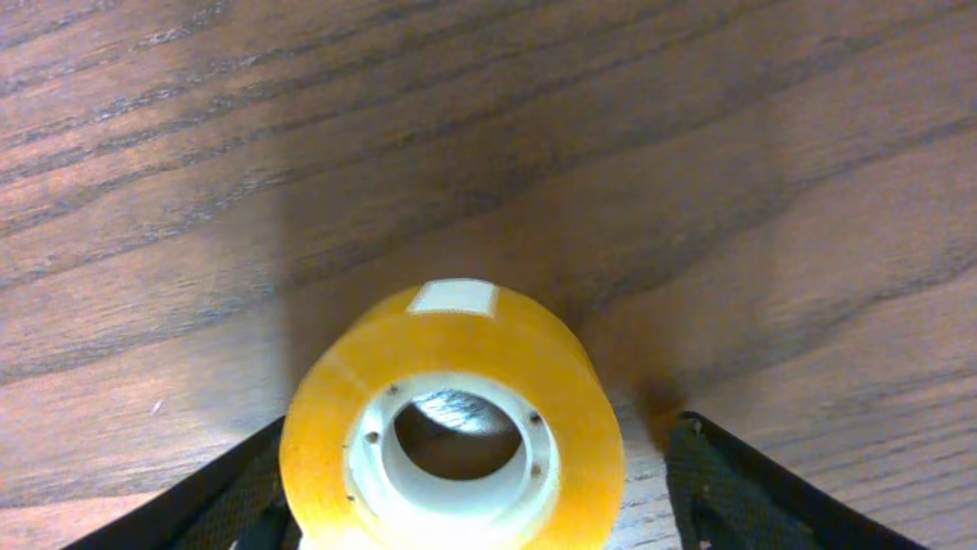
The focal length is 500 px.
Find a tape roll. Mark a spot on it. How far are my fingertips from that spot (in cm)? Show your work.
Where the fingertips would meet: at (482, 454), depth: about 9.5 cm
Tape roll: at (455, 336), depth: about 7.1 cm
Forward = object depth - fingertip depth = 7.1 - 9.5 = -2.4 cm
Right of the fingertips: about -0.4 cm
Down from the fingertips: about -2.6 cm
Distance = sqrt(forward^2 + right^2 + down^2) = sqrt((-2.4)^2 + (-0.4)^2 + (-2.6)^2) = 3.6 cm
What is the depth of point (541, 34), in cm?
8.1
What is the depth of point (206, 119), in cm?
8.5
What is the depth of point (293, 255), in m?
0.09
